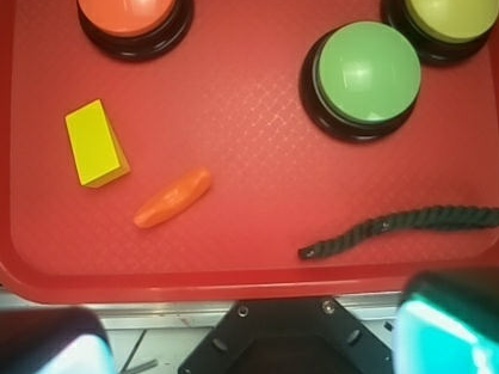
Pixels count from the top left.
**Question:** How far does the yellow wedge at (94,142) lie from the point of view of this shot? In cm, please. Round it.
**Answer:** 28cm

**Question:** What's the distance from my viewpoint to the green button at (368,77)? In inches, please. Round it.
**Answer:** 10in

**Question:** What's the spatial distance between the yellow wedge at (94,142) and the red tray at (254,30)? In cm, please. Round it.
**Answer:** 15cm

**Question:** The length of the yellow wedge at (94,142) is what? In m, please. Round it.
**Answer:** 0.06m

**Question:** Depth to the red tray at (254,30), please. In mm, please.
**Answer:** 301mm

